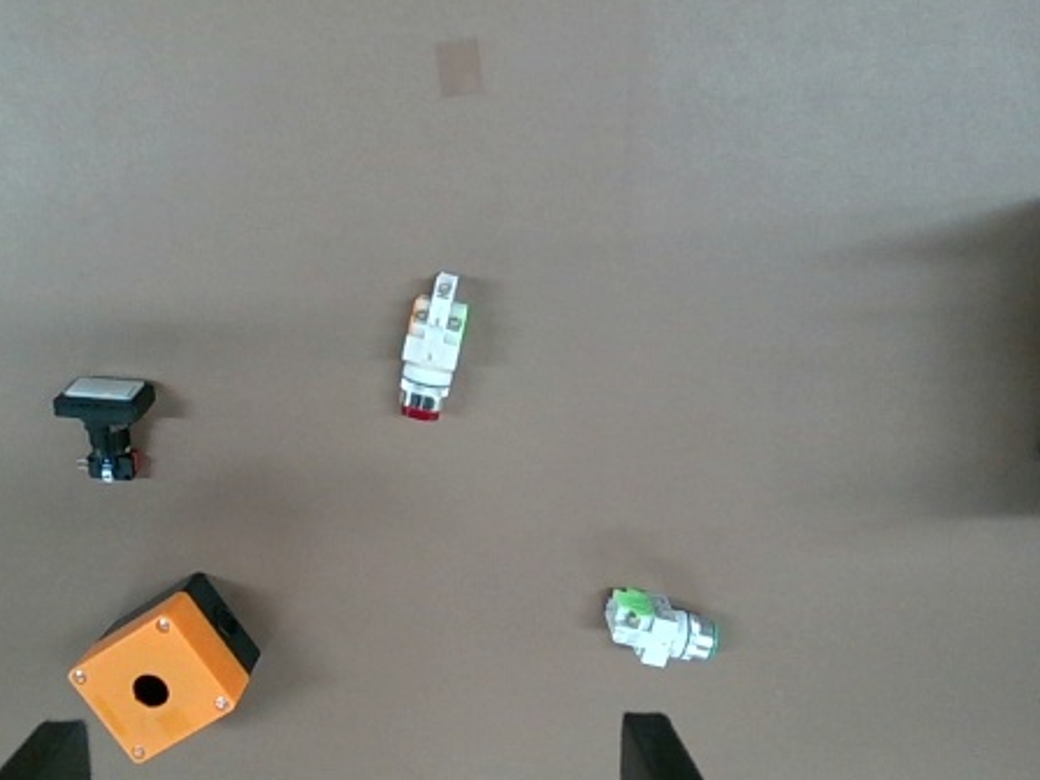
The orange box seen at (170,667) is roughly nine centimetres across.
